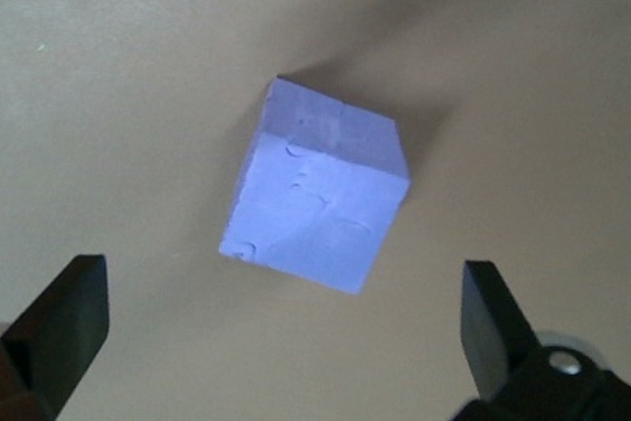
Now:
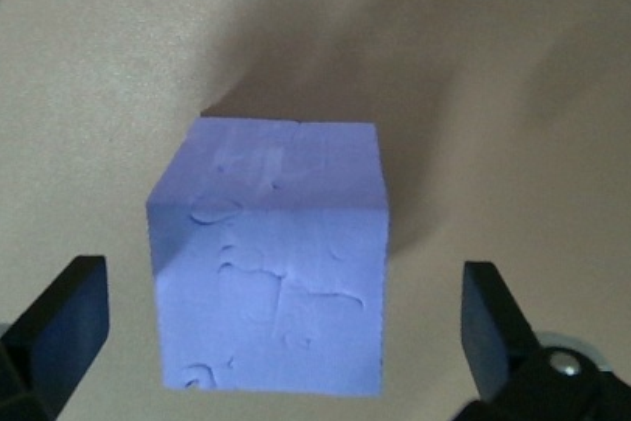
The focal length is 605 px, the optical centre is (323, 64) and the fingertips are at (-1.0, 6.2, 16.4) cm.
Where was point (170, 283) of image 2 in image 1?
[254, 186]
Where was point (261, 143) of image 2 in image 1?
[323, 111]
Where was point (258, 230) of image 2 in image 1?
[325, 169]
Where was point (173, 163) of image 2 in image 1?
[269, 107]
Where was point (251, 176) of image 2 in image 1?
[322, 133]
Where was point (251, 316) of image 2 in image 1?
[297, 221]
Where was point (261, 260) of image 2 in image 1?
[319, 188]
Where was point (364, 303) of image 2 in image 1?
[371, 233]
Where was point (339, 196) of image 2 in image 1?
[379, 163]
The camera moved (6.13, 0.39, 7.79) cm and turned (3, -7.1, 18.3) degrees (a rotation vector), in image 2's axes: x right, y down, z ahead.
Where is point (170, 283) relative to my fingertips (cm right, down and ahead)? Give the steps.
In image 1: (254, 186)
Lens distortion: small
Corrected for the turn = (254, 186) rotated by (-3, 7.1, -18.3) degrees = (375, 222)
Disparity in x = 375 - 170 = 205 px
Pixels from centre = 375 - 323 = 52 px
Depth = (focal length × move right - pixels from centre × move ahead) / disparity = (605 × 6.13 - 52 × 7.79) / 205 = (3708.65 - 405.08) / 205 = 3303.57 / 205 = 16.1 cm
Right of the camera = (x - centre x) × depth / focal length = (170 - 323) × 16.1 / 605 = -4.1 cm
Down from the camera = (y - centre y) × depth / focal length = (283 - 64) × 16.1 / 605 = 5.8 cm
Offset = (right, down, depth) - fingertips = (-4.1, 5.8, 16.1) - (-1.0, 6.2, 16.4) = (-3.1, -0.4, -0.3) cm
Is that point where the fingertips would close? maybe
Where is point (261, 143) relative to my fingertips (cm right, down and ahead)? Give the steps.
In image 1: (323, 111)
Lens distortion: small
Corrected for the turn = (323, 111) rotated by (-3, 7.1, -18.3) degrees = (417, 129)
Disparity in x = 417 - 261 = 156 px
Pixels from centre = 417 - 323 = 94 px
Depth = (focal length × move right - pixels from centre × move ahead) / disparity = (605 × 6.13 - 94 × 7.79) / 156 = (3708.65 - 732.26) / 156 = 2976.39 / 156 = 19.1 cm
Right of the camera = (x - centre x) × depth / focal length = (261 - 323) × 19.1 / 605 = -2.0 cm
Down from the camera = (y - centre y) × depth / focal length = (143 - 64) × 19.1 / 605 = 2.5 cm
Offset = (right, down, depth) - fingertips = (-2.0, 2.5, 19.1) - (-1.0, 6.2, 16.4) = (-1.0, -3.7, 2.7) cm
Is that point where the fingertips would close? no
